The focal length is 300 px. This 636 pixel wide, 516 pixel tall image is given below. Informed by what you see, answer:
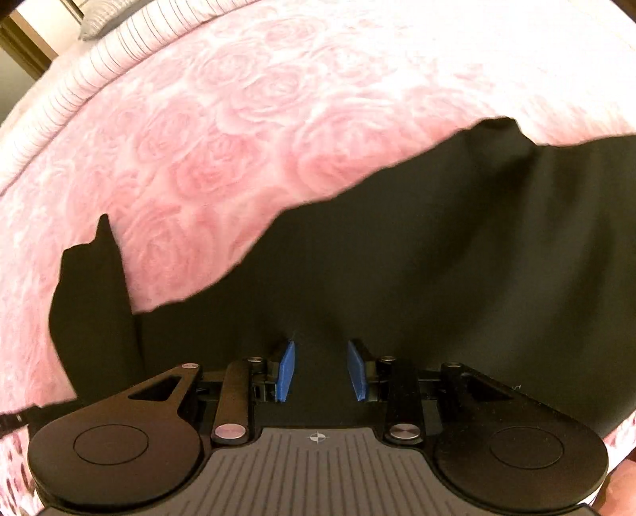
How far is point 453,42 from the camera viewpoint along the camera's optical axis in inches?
8.35

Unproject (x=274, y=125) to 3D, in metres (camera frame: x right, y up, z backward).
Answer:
(-0.035, 0.119, -0.210)

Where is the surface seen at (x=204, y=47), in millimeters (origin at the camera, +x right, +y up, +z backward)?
(-155, 311, -291)

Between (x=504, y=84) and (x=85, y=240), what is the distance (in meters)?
0.422

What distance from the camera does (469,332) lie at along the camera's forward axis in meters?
0.154

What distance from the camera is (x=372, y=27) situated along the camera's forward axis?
23.8 cm

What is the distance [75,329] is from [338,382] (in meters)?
0.228

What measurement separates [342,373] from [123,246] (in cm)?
20.4

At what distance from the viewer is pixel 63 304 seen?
0.665ft

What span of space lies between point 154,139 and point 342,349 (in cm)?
26.7

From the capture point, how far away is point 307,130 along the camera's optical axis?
7.94 inches

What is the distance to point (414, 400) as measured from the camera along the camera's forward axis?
0.230 ft

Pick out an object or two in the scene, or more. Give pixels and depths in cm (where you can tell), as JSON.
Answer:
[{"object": "pink rose blanket", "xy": [239, 139], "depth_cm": 21.3}, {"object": "black garment", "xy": [417, 278]}]

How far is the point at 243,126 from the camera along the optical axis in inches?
8.58

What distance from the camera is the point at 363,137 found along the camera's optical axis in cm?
19.3

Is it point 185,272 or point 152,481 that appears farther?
point 185,272

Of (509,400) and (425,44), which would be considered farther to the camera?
(425,44)

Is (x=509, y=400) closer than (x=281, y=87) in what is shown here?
Yes
